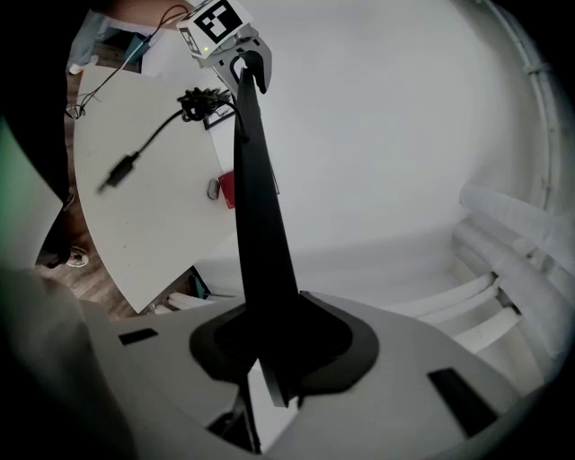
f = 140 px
### Which of these two is further from the camera: the spot at (219, 145), the spot at (288, 106)?
A: the spot at (288, 106)
B: the spot at (219, 145)
B

### Which of these two is further from the camera: the spot at (293, 141), the spot at (322, 280)?
A: the spot at (322, 280)
B: the spot at (293, 141)
A

### camera to the spot at (328, 102) distance pls
A: 0.672m
B: 0.427m
B

### What is the depth value of the spot at (290, 110)?
A: 0.903m
B: 0.473m
C: 1.723m
B

### From where this photo was taken, how far away is the spot at (203, 241)?
A: 0.728m
B: 0.491m
B

